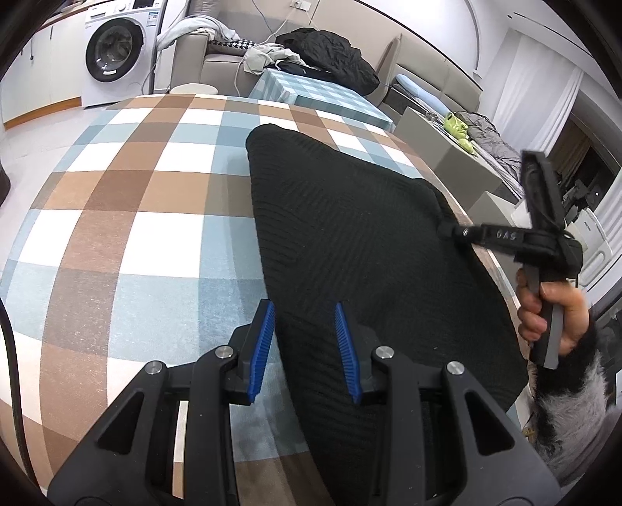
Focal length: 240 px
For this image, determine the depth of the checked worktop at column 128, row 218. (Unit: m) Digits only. 0.197
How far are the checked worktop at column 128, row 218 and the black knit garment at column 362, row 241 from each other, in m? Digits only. 0.246
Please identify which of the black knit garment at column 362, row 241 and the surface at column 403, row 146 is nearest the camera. black knit garment at column 362, row 241
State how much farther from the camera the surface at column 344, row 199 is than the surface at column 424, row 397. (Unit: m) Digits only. 0.218
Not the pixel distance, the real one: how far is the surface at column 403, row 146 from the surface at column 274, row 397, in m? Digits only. 0.727
